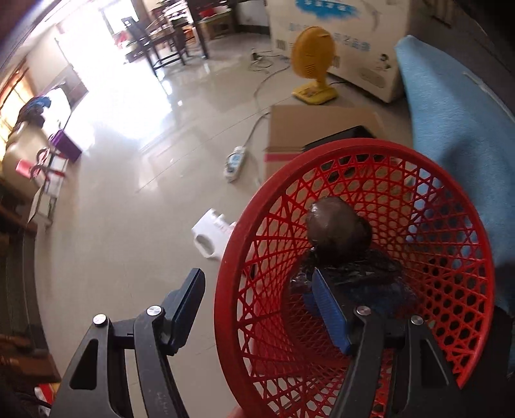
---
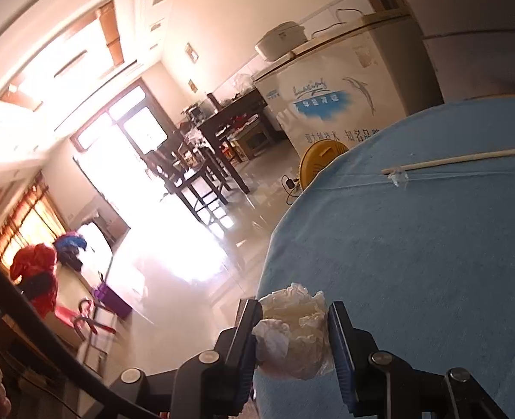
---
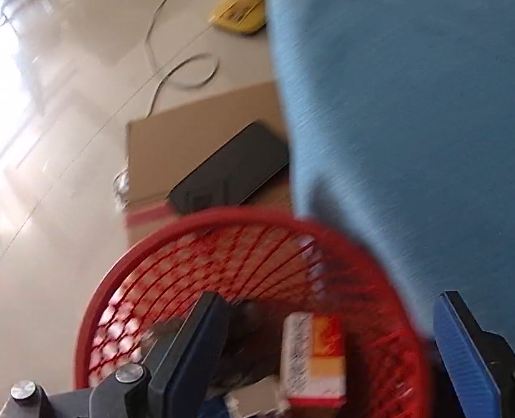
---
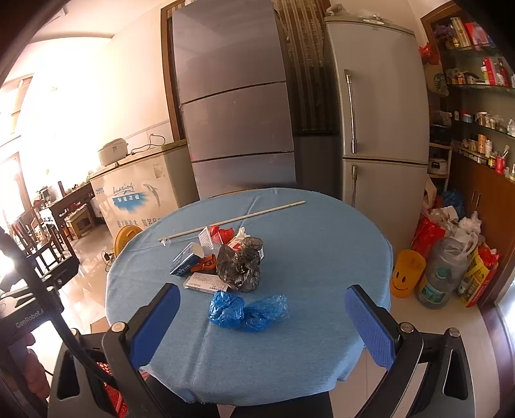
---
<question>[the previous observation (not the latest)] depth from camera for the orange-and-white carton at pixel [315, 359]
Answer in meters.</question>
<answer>Around 0.244 m</answer>
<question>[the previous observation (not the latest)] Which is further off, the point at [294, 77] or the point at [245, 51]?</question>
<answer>The point at [245, 51]</answer>
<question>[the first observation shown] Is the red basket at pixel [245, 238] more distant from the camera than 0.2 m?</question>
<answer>Nope</answer>
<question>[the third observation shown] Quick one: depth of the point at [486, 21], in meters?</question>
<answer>Around 0.236 m</answer>
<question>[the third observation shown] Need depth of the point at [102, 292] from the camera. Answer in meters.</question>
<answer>Around 0.256 m</answer>
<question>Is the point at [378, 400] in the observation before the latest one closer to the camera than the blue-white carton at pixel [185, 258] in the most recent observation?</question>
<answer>Yep</answer>
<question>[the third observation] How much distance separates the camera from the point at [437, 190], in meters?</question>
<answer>Around 0.191 m</answer>
